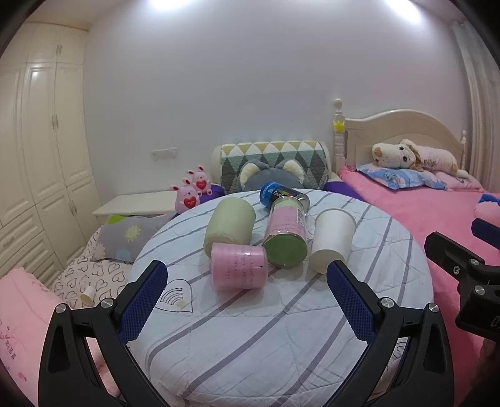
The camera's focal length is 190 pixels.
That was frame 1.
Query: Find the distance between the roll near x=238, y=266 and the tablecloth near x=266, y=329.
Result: 8.1 cm
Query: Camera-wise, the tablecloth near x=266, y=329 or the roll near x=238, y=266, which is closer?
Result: The tablecloth
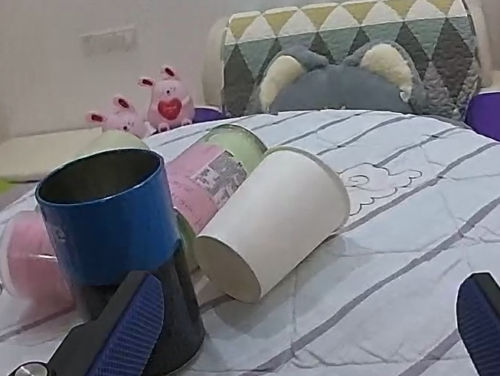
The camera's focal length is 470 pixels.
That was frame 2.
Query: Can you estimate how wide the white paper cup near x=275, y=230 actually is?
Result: 5.8 cm
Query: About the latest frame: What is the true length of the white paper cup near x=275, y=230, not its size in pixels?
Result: 10.2 cm
